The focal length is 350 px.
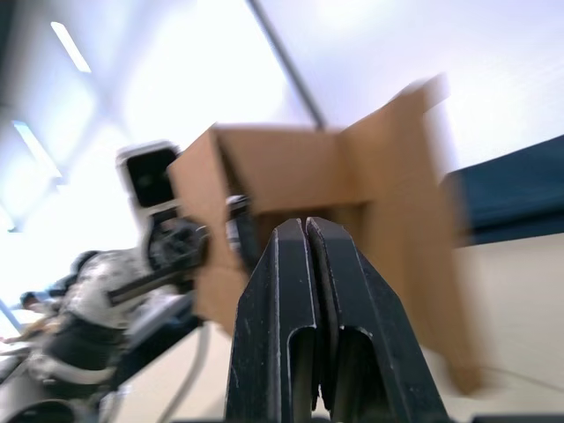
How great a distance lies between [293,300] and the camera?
6.3 cm

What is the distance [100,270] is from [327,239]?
28.9cm

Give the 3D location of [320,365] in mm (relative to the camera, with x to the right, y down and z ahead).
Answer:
(7, 29, 65)

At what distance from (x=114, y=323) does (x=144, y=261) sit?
0.094 metres

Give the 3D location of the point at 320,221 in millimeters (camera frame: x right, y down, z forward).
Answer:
(10, 3, 90)

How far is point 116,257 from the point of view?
31.1cm

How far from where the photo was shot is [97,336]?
11.92 inches

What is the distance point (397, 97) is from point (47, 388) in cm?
35.1

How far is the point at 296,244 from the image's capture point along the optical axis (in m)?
0.075

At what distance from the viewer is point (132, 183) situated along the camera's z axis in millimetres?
242

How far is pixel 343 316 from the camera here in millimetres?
60

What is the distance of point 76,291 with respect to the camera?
0.312m

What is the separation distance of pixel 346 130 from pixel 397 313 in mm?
135

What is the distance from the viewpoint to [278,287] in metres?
0.065

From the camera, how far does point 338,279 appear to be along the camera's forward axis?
0.215 feet

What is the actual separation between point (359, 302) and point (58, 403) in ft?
1.119

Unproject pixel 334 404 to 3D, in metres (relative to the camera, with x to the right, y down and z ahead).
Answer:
(0.010, 0.037, 0.064)
